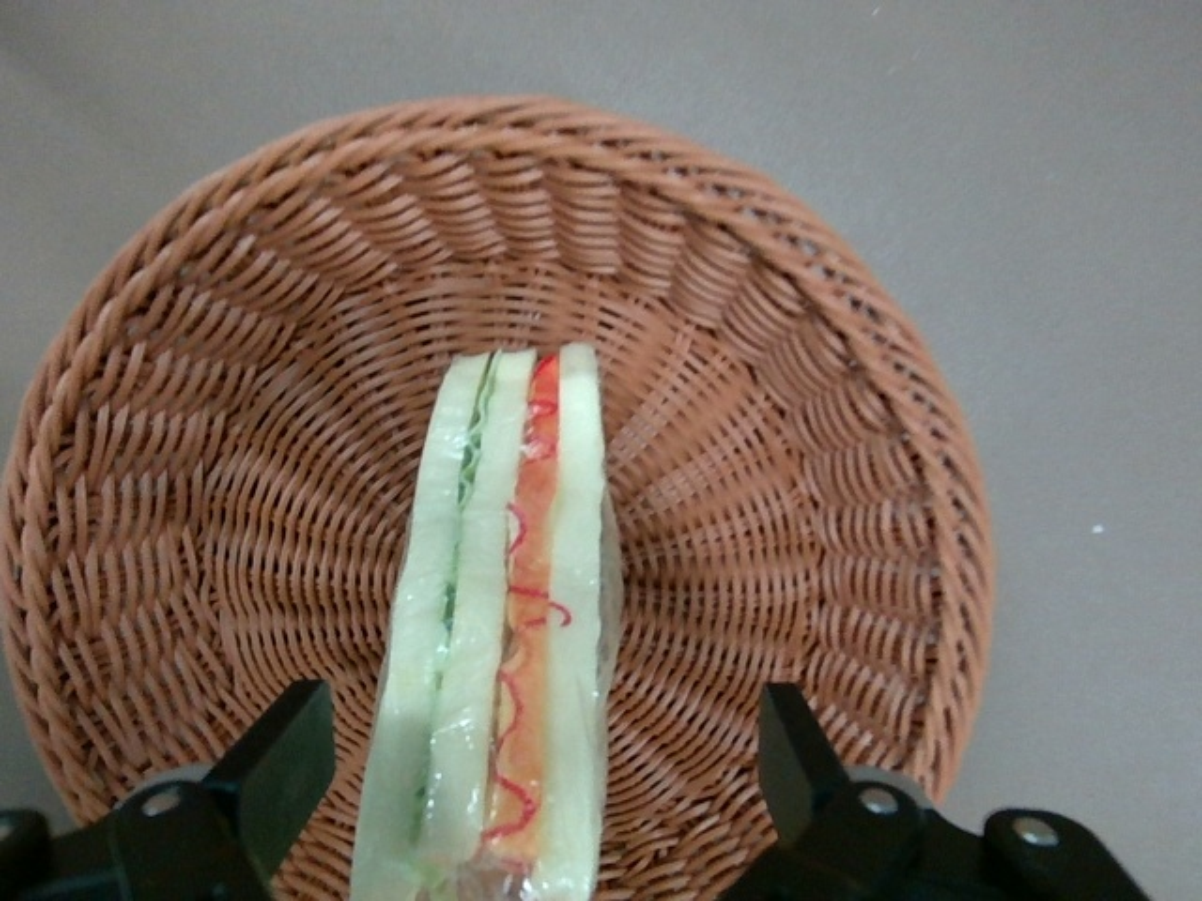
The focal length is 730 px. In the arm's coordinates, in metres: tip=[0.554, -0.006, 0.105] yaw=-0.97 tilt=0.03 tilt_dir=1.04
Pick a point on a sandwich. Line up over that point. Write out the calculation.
Sandwich: at (502, 620)
Spot straight below the gripper: (552, 693)
Offset right in the picture: about -0.011 m
Offset up in the picture: about 0.015 m
Picture right, in the arm's axes = (cos(yaw), sin(yaw)) = (cos(-0.97), sin(-0.97)) = (0.565, -0.825)
Picture up, in the arm's axes = (-sin(yaw), cos(yaw)) = (0.825, 0.565)
Move = offset right * picture right + offset up * picture up = -0.011 * (0.565, -0.825) + 0.015 * (0.825, 0.565) = (0.006, 0.018) m
New position = tip + move = (0.554, -0.006) + (0.006, 0.018) = (0.560, 0.012) m
Distance to move = sqrt(0.006^2 + 0.018^2) = 0.019 m
Lined up before the move (within 0.02 m)? 0.019 < 0.02, so yes
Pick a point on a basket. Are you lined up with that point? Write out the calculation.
Basket: at (789, 434)
Spot straight below the gripper: (552, 693)
Offset right in the picture: about 0.074 m
Offset up in the picture: about 0.049 m
Picture right, in the arm's axes = (cos(yaw), sin(yaw)) = (cos(-0.97), sin(-0.97)) = (0.565, -0.825)
Picture up, in the arm's axes = (-sin(yaw), cos(yaw)) = (0.825, 0.565)
Move = offset right * picture right + offset up * picture up = 0.074 * (0.565, -0.825) + 0.049 * (0.825, 0.565) = (0.082, -0.033) m
New position = tip + move = (0.554, -0.006) + (0.082, -0.033) = (0.636, -0.039) m
Distance to move = sqrt(0.082^2 + (-0.033)^2) = 0.088 m
Lined up (within 0.02 m)? 0.088 >= 0.02, so no
